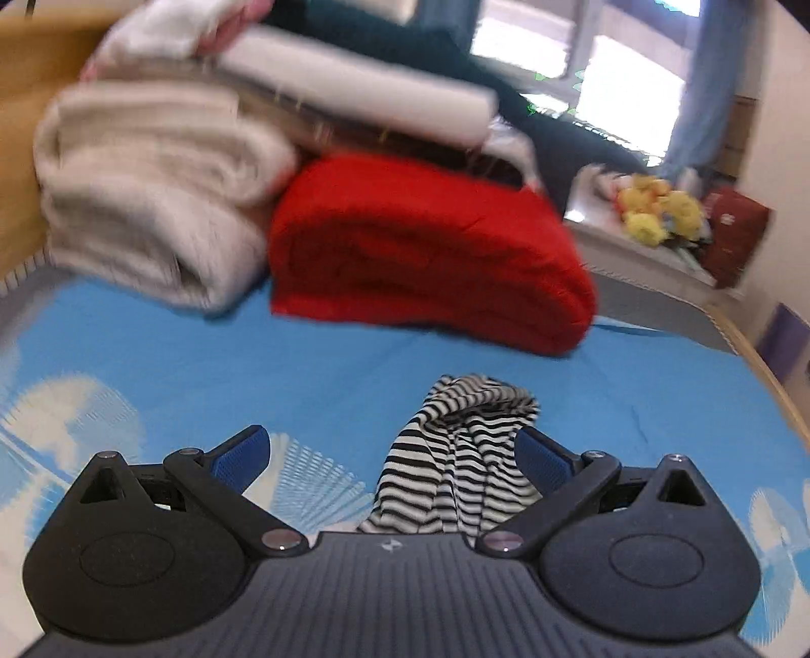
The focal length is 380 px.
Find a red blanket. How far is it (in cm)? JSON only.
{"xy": [378, 241], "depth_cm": 52.6}
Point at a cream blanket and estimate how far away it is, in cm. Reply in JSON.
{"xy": [145, 170], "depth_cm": 48.0}
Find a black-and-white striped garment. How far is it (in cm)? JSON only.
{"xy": [451, 476], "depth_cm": 38.7}
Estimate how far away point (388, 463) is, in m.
0.375
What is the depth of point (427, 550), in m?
0.057
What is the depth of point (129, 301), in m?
0.547
